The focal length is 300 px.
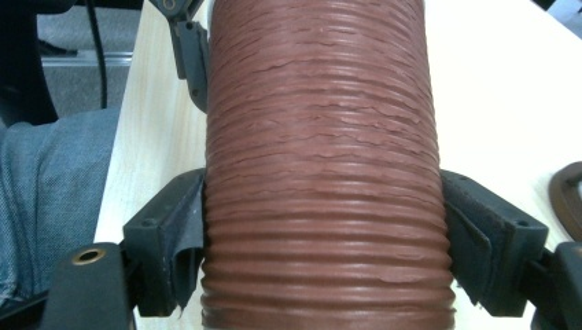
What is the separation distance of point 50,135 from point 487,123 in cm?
40.6

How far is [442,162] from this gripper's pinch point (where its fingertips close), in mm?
182

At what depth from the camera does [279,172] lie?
0.06 m

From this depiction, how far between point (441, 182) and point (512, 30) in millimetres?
468

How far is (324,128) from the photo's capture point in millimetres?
64

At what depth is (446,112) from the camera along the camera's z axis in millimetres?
289

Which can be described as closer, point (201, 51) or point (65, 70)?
point (201, 51)

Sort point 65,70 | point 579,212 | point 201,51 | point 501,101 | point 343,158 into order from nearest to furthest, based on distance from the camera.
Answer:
point 343,158 → point 201,51 → point 579,212 → point 501,101 → point 65,70

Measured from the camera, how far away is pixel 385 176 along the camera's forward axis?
0.212ft

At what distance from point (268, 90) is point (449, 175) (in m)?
0.06

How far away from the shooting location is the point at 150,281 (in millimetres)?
65

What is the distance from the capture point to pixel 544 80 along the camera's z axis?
0.35m

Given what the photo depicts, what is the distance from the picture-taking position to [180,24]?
129 mm

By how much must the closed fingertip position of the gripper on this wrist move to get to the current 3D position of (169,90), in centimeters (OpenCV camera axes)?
(-11.4, -7.2, 14.7)

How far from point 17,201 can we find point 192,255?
23.7 centimetres

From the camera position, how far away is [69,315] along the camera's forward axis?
0.05 meters

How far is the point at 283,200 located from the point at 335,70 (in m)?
0.03

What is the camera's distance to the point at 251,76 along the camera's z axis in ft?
0.23

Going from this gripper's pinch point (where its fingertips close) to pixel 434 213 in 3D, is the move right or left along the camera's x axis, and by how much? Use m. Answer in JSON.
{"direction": "right", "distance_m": 0.026}

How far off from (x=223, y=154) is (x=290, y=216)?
0.082 ft

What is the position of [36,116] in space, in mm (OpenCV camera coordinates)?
(-330, -63, 385)

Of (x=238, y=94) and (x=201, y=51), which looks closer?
(x=238, y=94)

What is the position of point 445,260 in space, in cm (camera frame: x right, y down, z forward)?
(3.6, 2.2, 6.8)

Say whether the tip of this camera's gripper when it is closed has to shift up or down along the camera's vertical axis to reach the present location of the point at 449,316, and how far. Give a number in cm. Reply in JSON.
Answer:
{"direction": "down", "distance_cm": 2.7}

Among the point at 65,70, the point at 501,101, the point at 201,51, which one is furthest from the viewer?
the point at 65,70

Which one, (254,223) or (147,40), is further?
(147,40)

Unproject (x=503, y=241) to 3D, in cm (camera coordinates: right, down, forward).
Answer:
(4.6, 1.7, 6.4)
